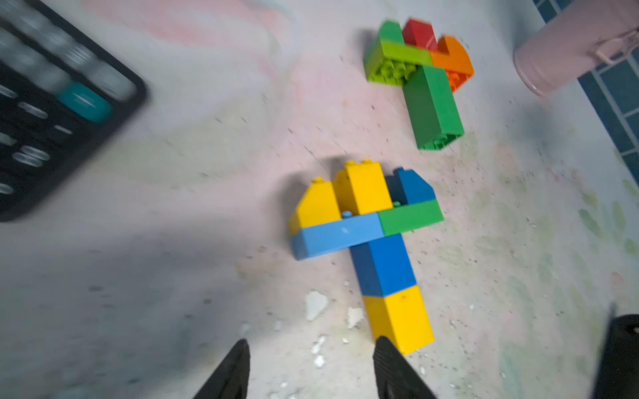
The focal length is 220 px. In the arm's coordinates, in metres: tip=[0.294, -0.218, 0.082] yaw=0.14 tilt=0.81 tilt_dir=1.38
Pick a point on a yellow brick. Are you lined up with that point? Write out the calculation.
Yellow brick: pixel (398, 318)
Where the gripper would land if lowered straight down: (279, 317)
Error right in the picture ≈ 0.079 m
Error up in the picture ≈ 0.000 m
Picture right, in the arm's axes = (cos(yaw), sin(yaw)) = (cos(0.14), sin(0.14)) = (0.990, 0.140)
Picture up, in the arm's axes = (-sin(yaw), cos(yaw)) = (-0.140, 0.990)
Move = error right × picture right + error up × picture up = 0.079 × (0.990, 0.140) + 0.000 × (-0.140, 0.990) = (0.078, 0.011) m
Goal = tip + move = (0.294, -0.218) + (0.078, 0.011) = (0.372, -0.207) m
Distance to move = √(0.078² + 0.011²) = 0.079 m
Lined up (within 0.02 m)? 0.079 ≥ 0.02, so no
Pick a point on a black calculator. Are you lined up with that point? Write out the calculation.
Black calculator: pixel (72, 93)
Where the gripper would land if lowered straight down: (279, 317)
Error right in the picture ≈ -0.139 m
Error up in the picture ≈ 0.131 m
Picture right, in the arm's axes = (cos(yaw), sin(yaw)) = (cos(0.14), sin(0.14)) = (0.990, 0.140)
Picture up, in the arm's axes = (-sin(yaw), cos(yaw)) = (-0.140, 0.990)
Move = error right × picture right + error up × picture up = -0.139 × (0.990, 0.140) + 0.131 × (-0.140, 0.990) = (-0.156, 0.110) m
Goal = tip + move = (0.294, -0.218) + (-0.156, 0.110) = (0.138, -0.108) m
Distance to move = √((-0.156)² + 0.110²) = 0.191 m
Lined up (within 0.02 m)? 0.191 ≥ 0.02, so no
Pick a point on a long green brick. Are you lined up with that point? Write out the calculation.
Long green brick: pixel (433, 112)
Where the gripper would land if lowered straight down: (279, 317)
Error right in the picture ≈ 0.142 m
Error up in the picture ≈ 0.175 m
Picture right, in the arm's axes = (cos(yaw), sin(yaw)) = (cos(0.14), sin(0.14)) = (0.990, 0.140)
Picture up, in the arm's axes = (-sin(yaw), cos(yaw)) = (-0.140, 0.990)
Move = error right × picture right + error up × picture up = 0.142 × (0.990, 0.140) + 0.175 × (-0.140, 0.990) = (0.116, 0.193) m
Goal = tip + move = (0.294, -0.218) + (0.116, 0.193) = (0.410, -0.025) m
Distance to move = √(0.116² + 0.193²) = 0.225 m
Lined up (within 0.02 m)? 0.225 ≥ 0.02, so no
